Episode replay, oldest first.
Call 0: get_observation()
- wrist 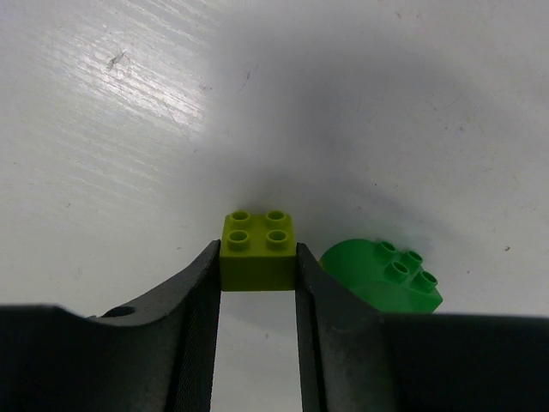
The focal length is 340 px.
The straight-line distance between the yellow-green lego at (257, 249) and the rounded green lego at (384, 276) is 60 mm.
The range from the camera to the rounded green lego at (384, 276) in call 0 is 146 mm.
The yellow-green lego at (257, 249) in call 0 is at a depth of 125 mm.
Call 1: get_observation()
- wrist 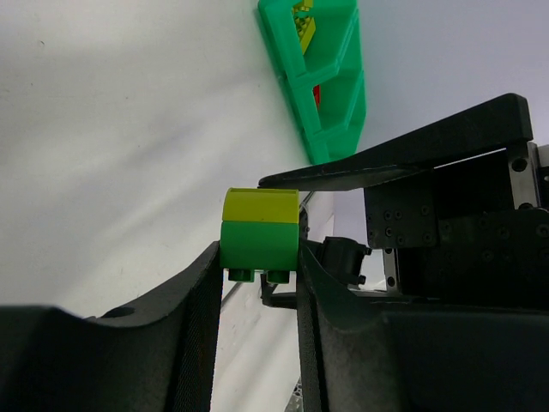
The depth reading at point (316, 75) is 465 mm.
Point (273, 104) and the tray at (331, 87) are 175 mm apart.
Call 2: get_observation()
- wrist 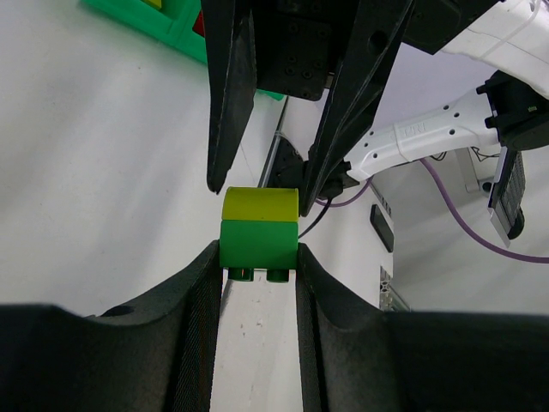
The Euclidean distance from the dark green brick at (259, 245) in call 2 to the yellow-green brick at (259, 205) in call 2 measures 16 mm.
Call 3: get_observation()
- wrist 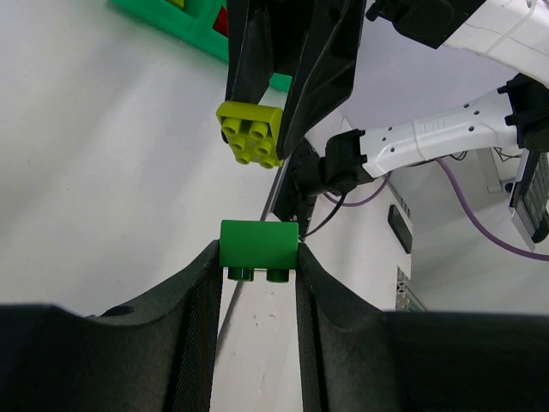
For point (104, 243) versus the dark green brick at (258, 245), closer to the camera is the dark green brick at (258, 245).
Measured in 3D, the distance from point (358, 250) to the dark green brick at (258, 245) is 676 mm.
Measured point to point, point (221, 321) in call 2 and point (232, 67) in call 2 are 361 mm apart.
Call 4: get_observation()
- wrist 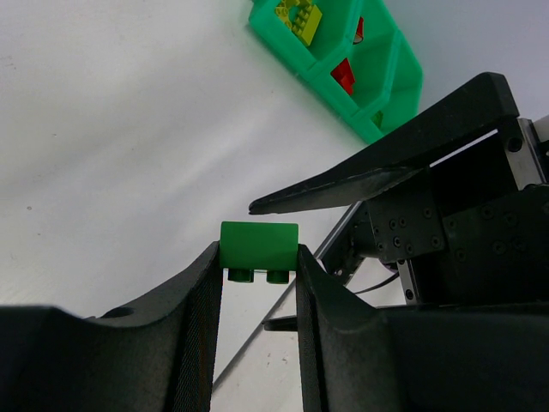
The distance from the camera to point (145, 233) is 341 mm.
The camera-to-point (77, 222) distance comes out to 296 mm.
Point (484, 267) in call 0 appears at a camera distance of 181 mm.
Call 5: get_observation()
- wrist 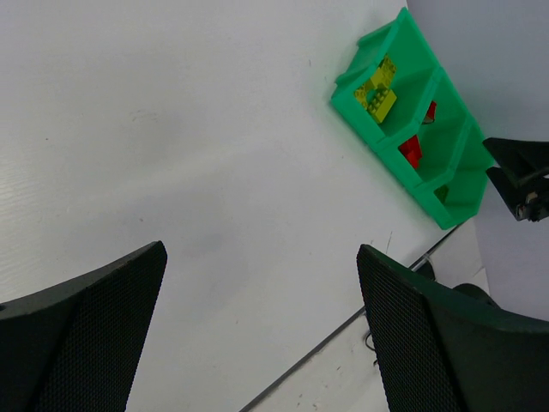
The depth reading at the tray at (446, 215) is 627 mm.
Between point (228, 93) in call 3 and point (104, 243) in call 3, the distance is 228 mm.
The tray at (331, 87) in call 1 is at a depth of 605 mm.
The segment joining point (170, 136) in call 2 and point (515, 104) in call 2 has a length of 418 mm.
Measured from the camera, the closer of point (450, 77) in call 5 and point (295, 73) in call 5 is point (295, 73) in call 5.
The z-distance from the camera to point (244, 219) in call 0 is 148 mm.
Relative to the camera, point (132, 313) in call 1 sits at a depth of 73 mm.
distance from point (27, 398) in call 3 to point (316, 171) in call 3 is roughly 549 mm
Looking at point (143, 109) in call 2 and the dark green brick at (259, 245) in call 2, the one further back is point (143, 109) in call 2.
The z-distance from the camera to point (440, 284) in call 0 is 187 mm.
